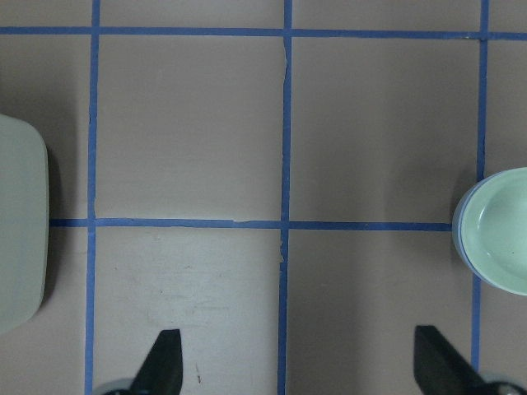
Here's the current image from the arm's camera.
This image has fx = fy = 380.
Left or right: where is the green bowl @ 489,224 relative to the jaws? Right
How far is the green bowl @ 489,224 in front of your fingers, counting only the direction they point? 307 mm
